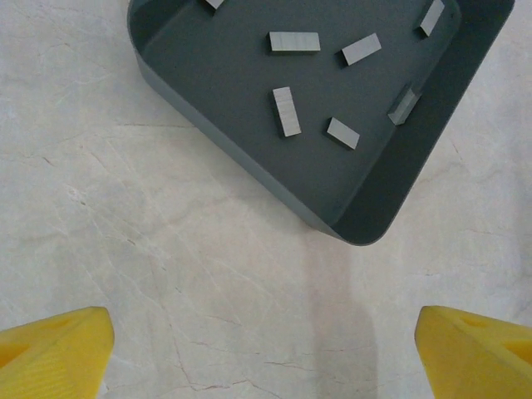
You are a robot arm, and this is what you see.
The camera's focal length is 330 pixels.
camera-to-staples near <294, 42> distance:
21 centimeters
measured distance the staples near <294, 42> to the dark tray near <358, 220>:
13 centimeters
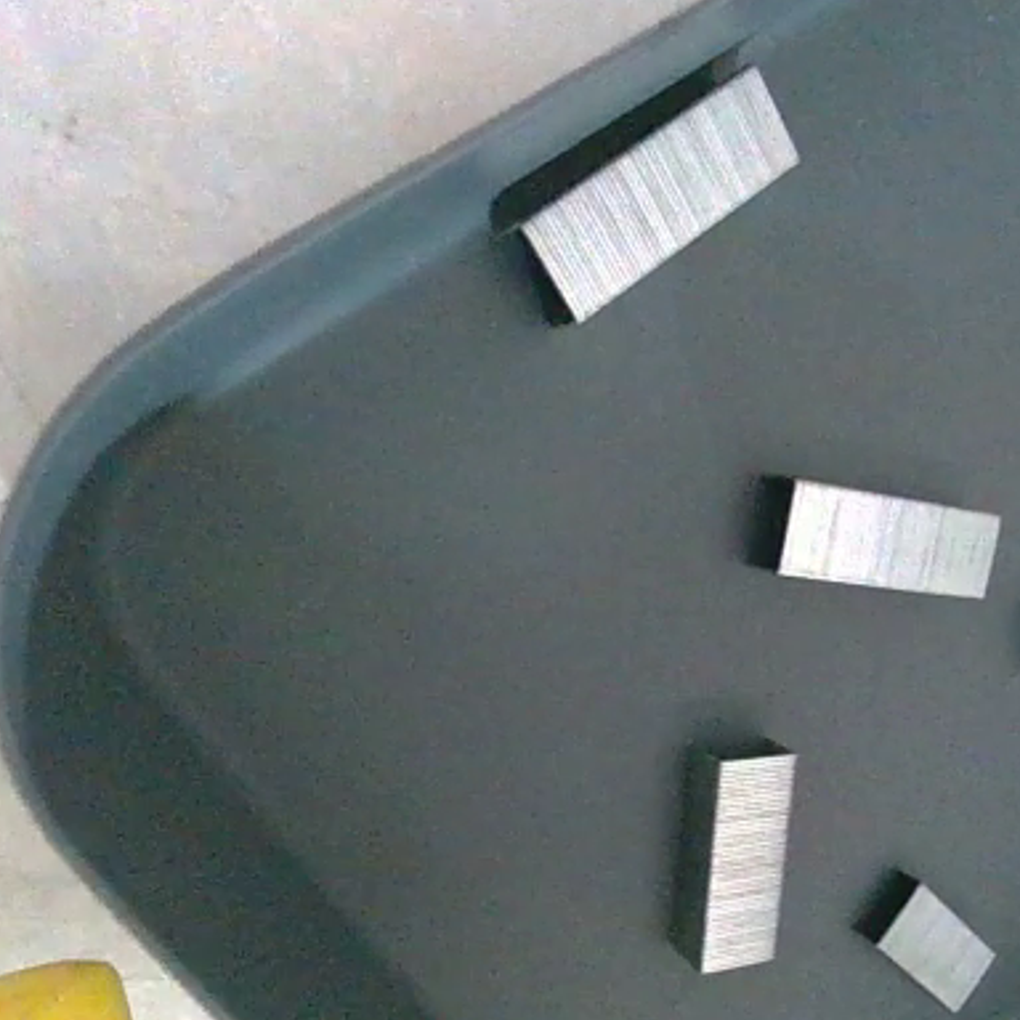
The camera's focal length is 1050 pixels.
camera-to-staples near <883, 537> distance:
14 centimeters
